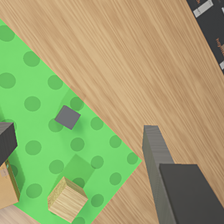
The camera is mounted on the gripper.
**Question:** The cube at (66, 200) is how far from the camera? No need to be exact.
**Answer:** around 13 inches

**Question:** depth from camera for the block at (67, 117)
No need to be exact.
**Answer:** around 13 inches

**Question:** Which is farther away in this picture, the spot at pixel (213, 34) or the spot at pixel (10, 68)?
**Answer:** the spot at pixel (213, 34)

